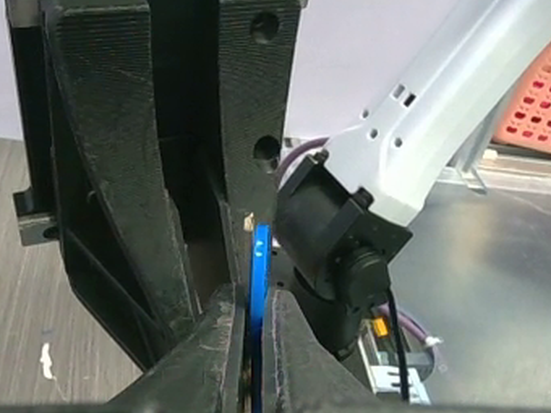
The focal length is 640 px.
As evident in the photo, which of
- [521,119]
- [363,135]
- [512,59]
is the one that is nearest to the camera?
[512,59]

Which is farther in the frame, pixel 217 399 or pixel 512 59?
pixel 512 59

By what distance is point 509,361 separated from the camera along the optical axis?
53.4 centimetres

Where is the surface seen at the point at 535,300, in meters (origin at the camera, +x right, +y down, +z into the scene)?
(0.250, 0.091, 0.612)

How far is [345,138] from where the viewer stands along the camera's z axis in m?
0.416

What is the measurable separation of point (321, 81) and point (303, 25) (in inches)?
2.86

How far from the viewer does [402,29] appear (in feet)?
2.291

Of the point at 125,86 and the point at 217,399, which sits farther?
the point at 125,86

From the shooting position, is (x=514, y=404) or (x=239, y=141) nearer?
(x=239, y=141)

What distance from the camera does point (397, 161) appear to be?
388mm

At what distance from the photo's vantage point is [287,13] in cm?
15.7

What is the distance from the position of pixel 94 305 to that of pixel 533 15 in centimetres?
29.3

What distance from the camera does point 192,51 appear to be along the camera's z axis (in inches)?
6.30

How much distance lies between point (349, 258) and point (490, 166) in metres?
0.479

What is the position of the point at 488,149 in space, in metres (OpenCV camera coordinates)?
(0.279, -0.074, 0.842)

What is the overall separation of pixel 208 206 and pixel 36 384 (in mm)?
306

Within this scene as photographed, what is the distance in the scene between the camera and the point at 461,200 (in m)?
0.733

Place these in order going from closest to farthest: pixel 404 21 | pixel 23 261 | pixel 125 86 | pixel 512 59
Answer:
pixel 125 86
pixel 512 59
pixel 23 261
pixel 404 21

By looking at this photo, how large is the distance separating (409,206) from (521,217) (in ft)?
1.256

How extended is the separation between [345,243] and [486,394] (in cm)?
20.1

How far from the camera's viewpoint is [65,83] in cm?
14.0

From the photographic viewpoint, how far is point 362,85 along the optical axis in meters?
0.735

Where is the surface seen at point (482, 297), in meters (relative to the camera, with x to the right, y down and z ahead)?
(0.194, 0.086, 0.598)
